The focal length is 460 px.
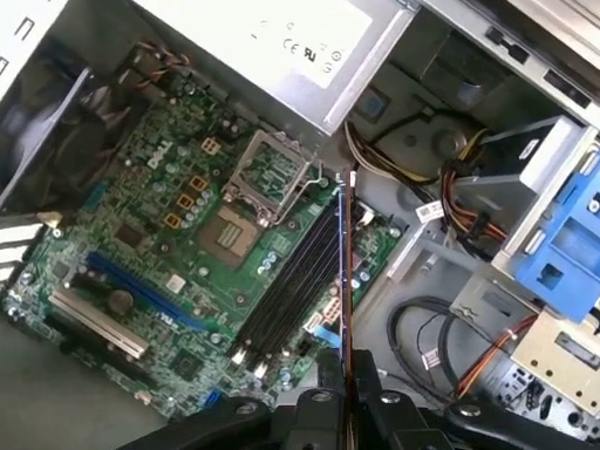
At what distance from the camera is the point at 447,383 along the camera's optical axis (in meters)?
0.397

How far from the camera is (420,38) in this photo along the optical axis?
0.898ft

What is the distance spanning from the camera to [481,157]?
0.322m

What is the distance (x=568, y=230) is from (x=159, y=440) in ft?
0.727

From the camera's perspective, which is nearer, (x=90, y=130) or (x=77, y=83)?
(x=77, y=83)

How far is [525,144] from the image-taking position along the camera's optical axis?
255mm

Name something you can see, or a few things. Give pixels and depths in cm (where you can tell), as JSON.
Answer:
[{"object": "ram", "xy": [345, 274]}, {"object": "motherboard", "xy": [150, 252], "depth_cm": 38.7}]

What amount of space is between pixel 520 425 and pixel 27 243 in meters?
0.388

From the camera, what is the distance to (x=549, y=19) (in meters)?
0.215

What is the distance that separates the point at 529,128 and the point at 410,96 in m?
0.135

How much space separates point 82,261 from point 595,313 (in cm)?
36.8

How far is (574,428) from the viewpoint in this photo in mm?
304

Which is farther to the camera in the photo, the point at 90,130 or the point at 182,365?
the point at 182,365

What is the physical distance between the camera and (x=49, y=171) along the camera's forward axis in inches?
10.51

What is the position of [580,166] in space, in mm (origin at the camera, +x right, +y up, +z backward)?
(146, 30, -234)

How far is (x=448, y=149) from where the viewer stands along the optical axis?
389 millimetres

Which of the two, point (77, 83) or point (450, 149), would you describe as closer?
point (77, 83)

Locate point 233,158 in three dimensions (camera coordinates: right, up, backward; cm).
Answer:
(-5.4, 5.4, -38.0)
